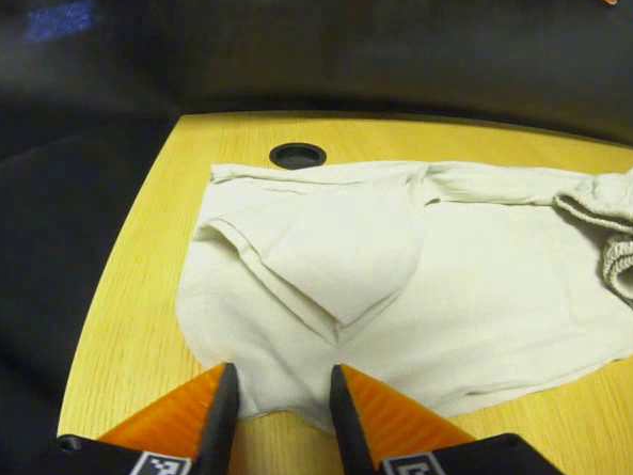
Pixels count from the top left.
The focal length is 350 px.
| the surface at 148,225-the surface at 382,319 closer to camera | the surface at 382,319 |
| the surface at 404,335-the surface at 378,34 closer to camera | the surface at 404,335 |
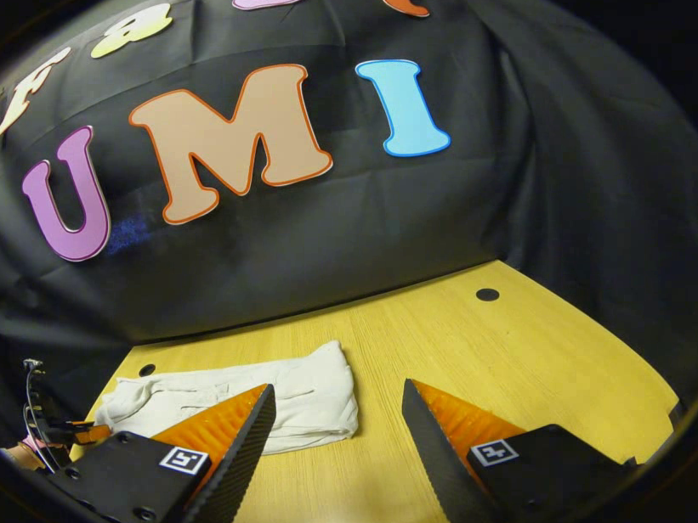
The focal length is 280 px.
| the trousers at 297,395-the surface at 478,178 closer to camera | the trousers at 297,395 |
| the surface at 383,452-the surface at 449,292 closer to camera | the surface at 383,452 |
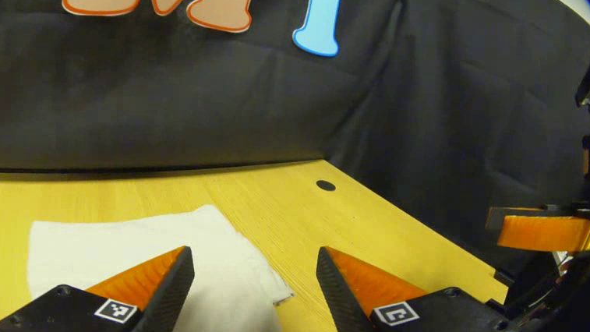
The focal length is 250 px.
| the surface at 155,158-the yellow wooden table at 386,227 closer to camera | the surface at 155,158 |
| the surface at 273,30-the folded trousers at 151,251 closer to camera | the folded trousers at 151,251 |
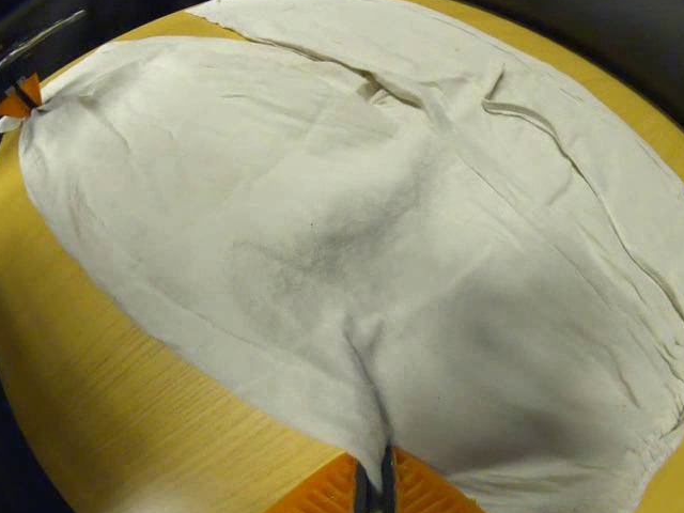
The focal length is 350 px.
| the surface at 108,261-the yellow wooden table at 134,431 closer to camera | the yellow wooden table at 134,431 |
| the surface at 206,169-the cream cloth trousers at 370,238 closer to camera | the cream cloth trousers at 370,238 |
